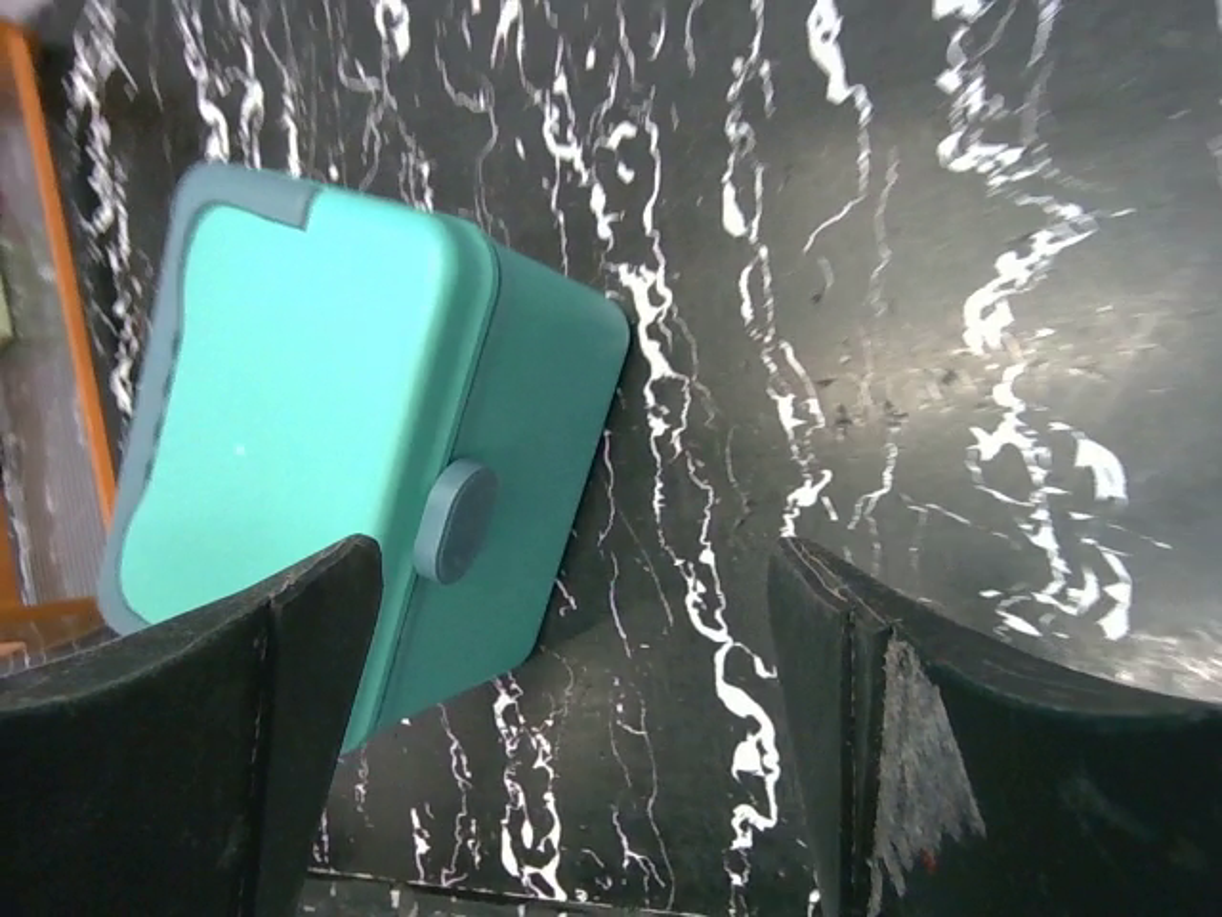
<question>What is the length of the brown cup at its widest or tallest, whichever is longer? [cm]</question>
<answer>can't see any brown cup</answer>
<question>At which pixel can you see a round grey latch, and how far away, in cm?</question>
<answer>(459, 520), 27.4 cm</answer>
